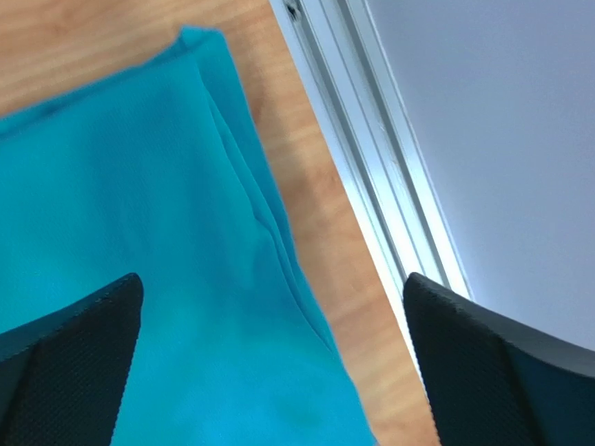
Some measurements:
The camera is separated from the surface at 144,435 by 192 millimetres.
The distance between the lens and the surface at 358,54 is 207 millimetres.
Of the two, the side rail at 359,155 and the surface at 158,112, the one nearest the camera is the surface at 158,112.
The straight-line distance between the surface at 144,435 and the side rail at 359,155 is 160 millimetres.
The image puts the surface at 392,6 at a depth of 210 millimetres.
